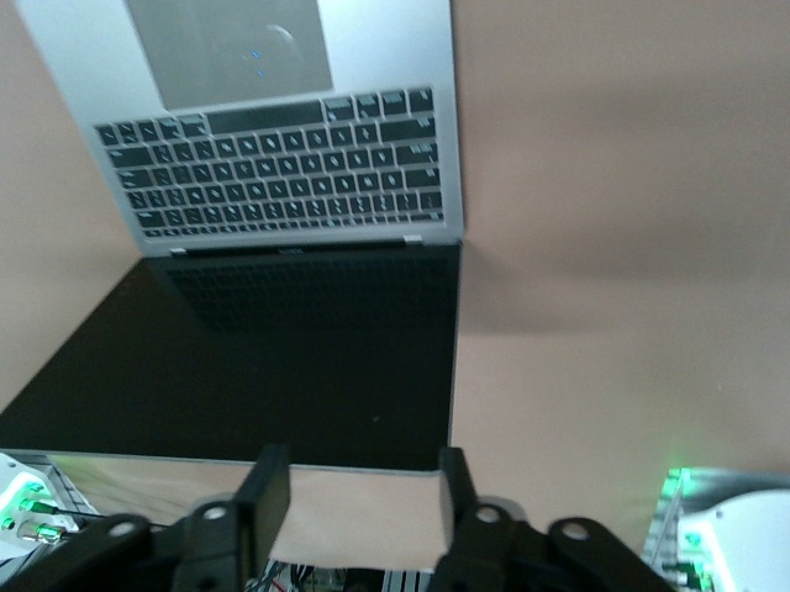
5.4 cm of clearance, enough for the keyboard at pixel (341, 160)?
no

